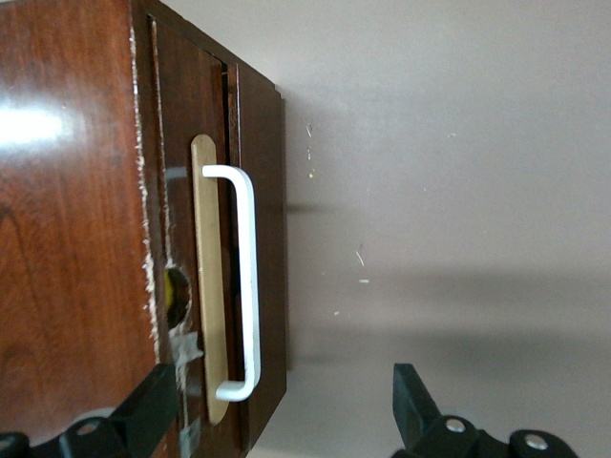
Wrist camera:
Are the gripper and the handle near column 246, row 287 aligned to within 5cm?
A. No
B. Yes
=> B.
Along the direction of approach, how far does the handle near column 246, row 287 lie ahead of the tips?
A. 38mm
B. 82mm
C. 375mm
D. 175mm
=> B.
